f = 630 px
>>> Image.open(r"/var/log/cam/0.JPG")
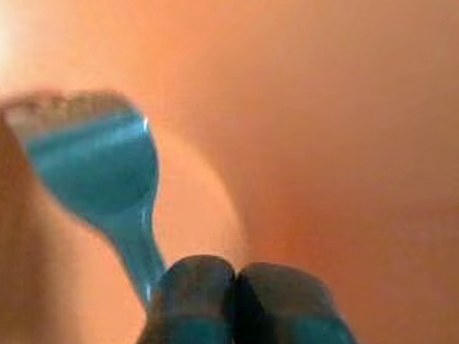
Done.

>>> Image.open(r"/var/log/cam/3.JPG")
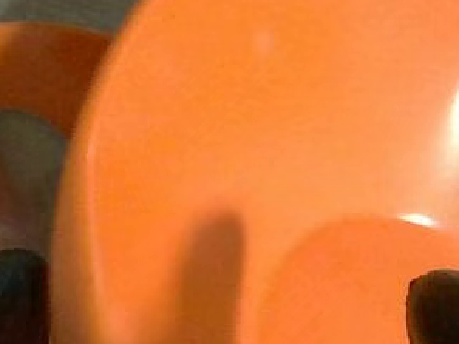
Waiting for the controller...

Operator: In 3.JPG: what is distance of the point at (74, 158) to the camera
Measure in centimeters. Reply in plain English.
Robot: Its depth is about 9.2cm.
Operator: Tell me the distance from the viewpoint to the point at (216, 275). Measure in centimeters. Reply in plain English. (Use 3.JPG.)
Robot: Depth: 13.3cm.
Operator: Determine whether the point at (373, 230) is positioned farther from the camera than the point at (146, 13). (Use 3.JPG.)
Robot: yes
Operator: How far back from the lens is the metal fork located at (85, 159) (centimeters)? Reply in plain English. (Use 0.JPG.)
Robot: 15.2cm.
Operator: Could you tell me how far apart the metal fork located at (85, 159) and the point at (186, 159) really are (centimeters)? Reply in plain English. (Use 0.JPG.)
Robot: It comes to 3.6cm.
